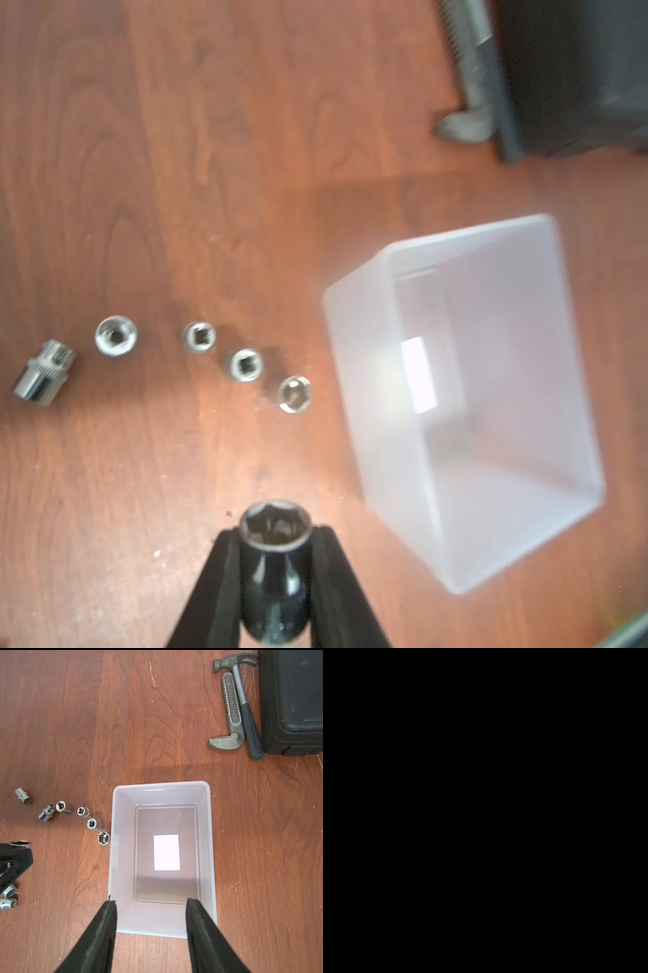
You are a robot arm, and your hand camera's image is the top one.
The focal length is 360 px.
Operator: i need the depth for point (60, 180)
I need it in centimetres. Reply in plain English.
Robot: The z-distance from the camera to point (60, 180) is 16.3 cm.
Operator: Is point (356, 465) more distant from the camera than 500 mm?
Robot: no
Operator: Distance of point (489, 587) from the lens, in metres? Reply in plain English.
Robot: Measured from the camera, point (489, 587) is 0.273 m away.
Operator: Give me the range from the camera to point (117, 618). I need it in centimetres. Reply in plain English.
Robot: Point (117, 618) is at a depth of 16.1 cm.
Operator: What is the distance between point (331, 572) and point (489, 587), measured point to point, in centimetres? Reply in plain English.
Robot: Straight-line distance, point (331, 572) to point (489, 587): 27.1 cm.
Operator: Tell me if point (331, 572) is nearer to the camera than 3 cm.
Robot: no
